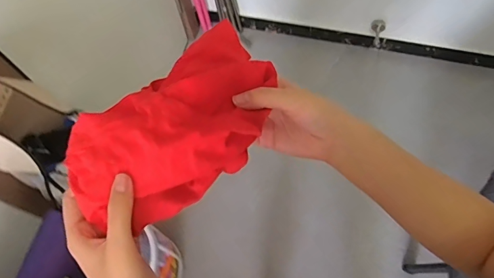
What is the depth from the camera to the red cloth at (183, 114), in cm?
32.2
